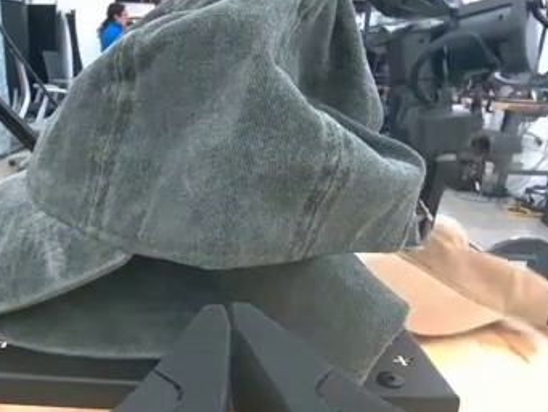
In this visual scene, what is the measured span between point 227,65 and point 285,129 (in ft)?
0.085

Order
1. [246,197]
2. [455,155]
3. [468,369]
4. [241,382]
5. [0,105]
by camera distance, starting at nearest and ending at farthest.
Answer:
1. [241,382]
2. [246,197]
3. [468,369]
4. [455,155]
5. [0,105]

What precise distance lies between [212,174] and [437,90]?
0.451 meters

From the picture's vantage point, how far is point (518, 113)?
16.403 feet

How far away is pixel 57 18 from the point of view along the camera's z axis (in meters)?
5.013

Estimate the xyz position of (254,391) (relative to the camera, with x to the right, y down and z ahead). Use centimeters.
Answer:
(-0.3, 2.9, 8.2)

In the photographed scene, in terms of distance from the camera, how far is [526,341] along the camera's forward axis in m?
0.546

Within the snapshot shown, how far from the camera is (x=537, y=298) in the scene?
1.837ft

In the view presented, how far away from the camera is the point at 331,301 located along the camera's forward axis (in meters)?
0.189

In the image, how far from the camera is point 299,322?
7.24 inches

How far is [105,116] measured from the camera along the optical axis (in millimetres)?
154

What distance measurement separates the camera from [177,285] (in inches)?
7.84

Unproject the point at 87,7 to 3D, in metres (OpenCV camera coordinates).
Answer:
(-1.833, -1.956, 4.978)

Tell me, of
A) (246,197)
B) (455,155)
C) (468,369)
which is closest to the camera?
(246,197)

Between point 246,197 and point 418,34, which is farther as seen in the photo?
point 418,34

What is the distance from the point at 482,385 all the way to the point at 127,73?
42.1 centimetres

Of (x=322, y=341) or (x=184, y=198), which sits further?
(x=322, y=341)

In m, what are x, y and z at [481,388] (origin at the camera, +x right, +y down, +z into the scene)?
(0.168, 0.151, 0.455)

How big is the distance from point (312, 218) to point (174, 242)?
0.041m

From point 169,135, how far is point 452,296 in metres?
0.490

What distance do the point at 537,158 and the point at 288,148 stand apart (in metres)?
5.348

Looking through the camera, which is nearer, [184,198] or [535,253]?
[184,198]

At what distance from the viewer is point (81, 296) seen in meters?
0.195
